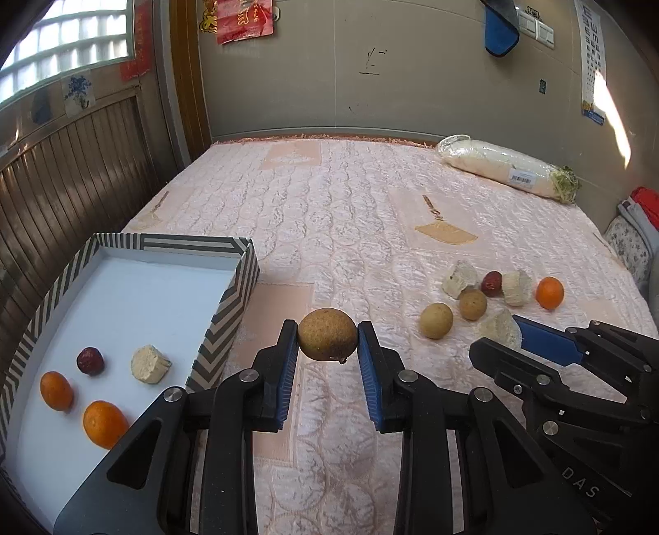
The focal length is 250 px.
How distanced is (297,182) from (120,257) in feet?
0.819

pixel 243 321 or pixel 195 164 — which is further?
pixel 195 164

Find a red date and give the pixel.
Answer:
[89,361]

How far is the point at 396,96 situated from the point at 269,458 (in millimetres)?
735

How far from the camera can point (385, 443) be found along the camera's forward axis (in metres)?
0.115

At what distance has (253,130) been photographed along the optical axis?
0.625 m

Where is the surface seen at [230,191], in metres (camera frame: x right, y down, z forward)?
(-0.131, -0.108, 0.323)

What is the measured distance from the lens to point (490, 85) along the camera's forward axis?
1.491 feet

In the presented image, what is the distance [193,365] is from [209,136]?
0.736 meters

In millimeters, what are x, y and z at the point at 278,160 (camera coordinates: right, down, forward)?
(-80, -186, 400)

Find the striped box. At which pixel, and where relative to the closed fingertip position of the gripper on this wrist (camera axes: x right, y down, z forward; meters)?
[231,296], offset (-0.060, -0.017, 0.024)

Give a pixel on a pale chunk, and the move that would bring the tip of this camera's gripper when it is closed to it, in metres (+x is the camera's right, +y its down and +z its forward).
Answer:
(149, 364), offset (-0.113, 0.027, -0.004)

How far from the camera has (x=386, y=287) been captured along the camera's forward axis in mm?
199

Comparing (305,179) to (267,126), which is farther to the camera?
(267,126)

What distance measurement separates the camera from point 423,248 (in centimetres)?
23.5

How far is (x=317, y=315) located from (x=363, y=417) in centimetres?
7.1

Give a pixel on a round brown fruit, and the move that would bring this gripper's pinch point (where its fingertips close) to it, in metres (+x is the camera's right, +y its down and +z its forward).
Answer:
(328, 334), offset (0.001, -0.007, -0.025)

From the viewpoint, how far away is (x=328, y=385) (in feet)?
0.469

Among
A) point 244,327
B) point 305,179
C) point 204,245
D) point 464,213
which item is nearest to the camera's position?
point 244,327

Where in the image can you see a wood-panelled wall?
(74, 173)

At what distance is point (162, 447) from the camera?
0.141 ft

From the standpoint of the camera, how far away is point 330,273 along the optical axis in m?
0.210
